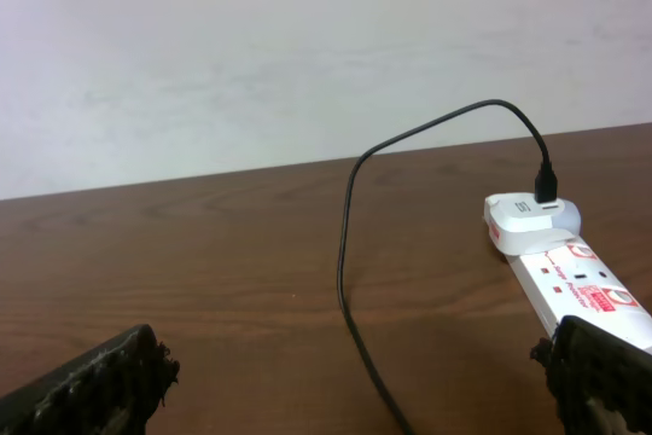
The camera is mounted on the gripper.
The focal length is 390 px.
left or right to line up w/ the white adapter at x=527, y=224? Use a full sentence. Aligning the TCP with the white adapter at x=527, y=224 requires a shift to the right.
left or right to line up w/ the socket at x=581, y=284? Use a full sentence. Aligning the TCP with the socket at x=581, y=284 requires a shift to the right.
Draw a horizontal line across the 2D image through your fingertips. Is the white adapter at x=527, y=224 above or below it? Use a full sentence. In the 2D image, the white adapter at x=527, y=224 is above the fingertips.
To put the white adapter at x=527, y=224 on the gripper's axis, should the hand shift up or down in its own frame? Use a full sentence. For pointing at the white adapter at x=527, y=224, the required vertical shift in the gripper frame is down.
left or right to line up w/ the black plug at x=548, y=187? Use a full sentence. Aligning the TCP with the black plug at x=548, y=187 requires a shift to the right.
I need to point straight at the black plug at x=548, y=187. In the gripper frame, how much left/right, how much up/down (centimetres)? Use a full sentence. The in-plane displacement from the gripper axis to the black plug at x=548, y=187 amounts to 17.0cm to the right and 4.6cm down.
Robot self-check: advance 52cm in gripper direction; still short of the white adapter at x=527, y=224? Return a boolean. false
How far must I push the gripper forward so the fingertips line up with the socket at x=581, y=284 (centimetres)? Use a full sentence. Counting only the direction the gripper points, the socket at x=581, y=284 is ahead of the jaw tips by 17.7cm.
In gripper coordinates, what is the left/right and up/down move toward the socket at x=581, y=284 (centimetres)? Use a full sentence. In the gripper's frame, pointing the fingers straight at the socket at x=581, y=284 calls for a shift of 17.6cm to the right and 9.9cm down.
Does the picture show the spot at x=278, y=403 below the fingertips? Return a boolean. True.
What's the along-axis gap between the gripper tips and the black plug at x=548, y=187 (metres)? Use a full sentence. The approach-axis offset between the TCP and the black plug at x=548, y=187 is 0.243m.
